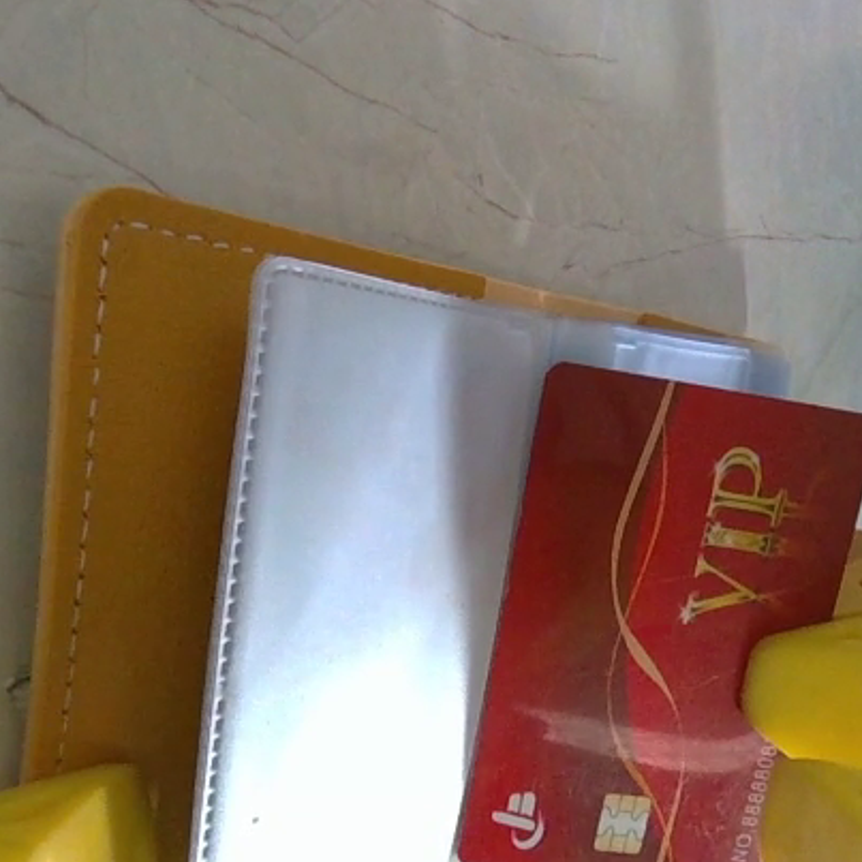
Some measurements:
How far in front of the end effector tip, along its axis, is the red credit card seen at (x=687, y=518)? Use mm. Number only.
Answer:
49
